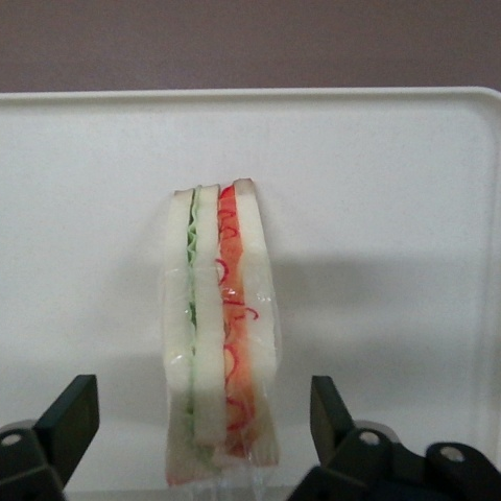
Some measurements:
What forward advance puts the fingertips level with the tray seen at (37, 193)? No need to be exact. 3 inches.
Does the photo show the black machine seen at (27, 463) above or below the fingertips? Below.
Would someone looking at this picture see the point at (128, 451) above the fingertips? No.
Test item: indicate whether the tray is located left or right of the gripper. Left.
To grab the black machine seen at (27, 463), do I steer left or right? Left.
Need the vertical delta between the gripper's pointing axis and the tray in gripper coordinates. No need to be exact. Up 3 inches.
